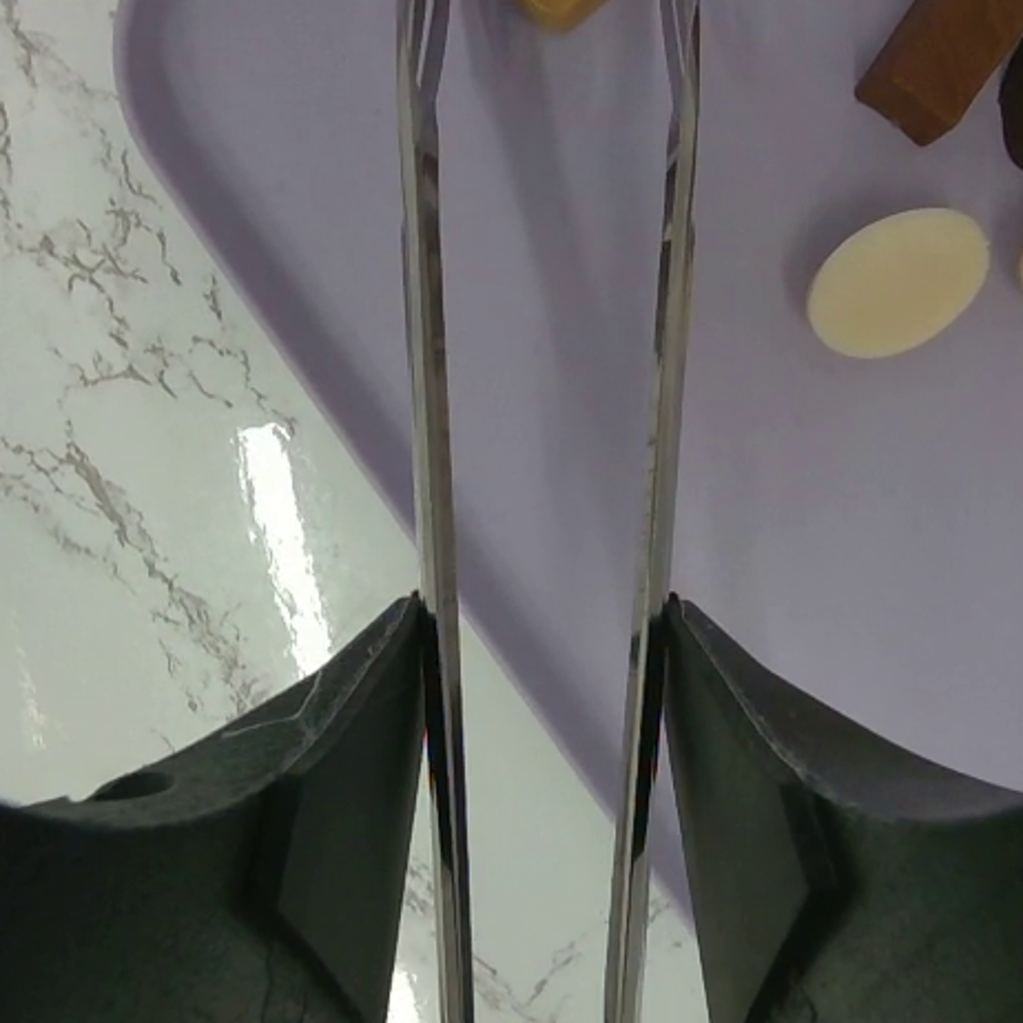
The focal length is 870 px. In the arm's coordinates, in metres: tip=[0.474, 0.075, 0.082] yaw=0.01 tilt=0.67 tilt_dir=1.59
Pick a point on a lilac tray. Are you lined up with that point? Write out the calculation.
Lilac tray: pixel (913, 587)
Going straight down, the gripper lands at: (547, 534)
Error right in the picture ≈ 0.090 m
Error up in the picture ≈ -0.015 m
Picture right, in the arm's axes = (cos(yaw), sin(yaw)) = (cos(0.01), sin(0.01)) = (1.000, 0.010)
Picture up, in the arm's axes = (-sin(yaw), cos(yaw)) = (-0.010, 1.000)
Move = error right × picture right + error up × picture up = 0.090 × (1.000, 0.010) + (-0.015) × (-0.010, 1.000) = (0.090, -0.014) m
New position = tip + move = (0.474, 0.075) + (0.090, -0.014) = (0.564, 0.061) m
Distance to move = √(0.090² + (-0.014)²) = 0.091 m
Lined up (within 0.02 m)? 0.091 ≥ 0.02, so no
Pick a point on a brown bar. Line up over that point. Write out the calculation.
Brown bar: pixel (955, 47)
Going straight down, the gripper lands at: (547, 534)
Error right in the picture ≈ 0.084 m
Error up in the picture ≈ 0.105 m
Picture right, in the arm's axes = (cos(yaw), sin(yaw)) = (cos(0.01), sin(0.01)) = (1.000, 0.010)
Picture up, in the arm's axes = (-sin(yaw), cos(yaw)) = (-0.010, 1.000)
Move = error right × picture right + error up × picture up = 0.084 × (1.000, 0.010) + 0.105 × (-0.010, 1.000) = (0.083, 0.106) m
New position = tip + move = (0.474, 0.075) + (0.083, 0.106) = (0.557, 0.181) m
Distance to move = √(0.083² + 0.106²) = 0.135 m
Lined up to begin with (within 0.02 m)? 0.135 ≥ 0.02, so no
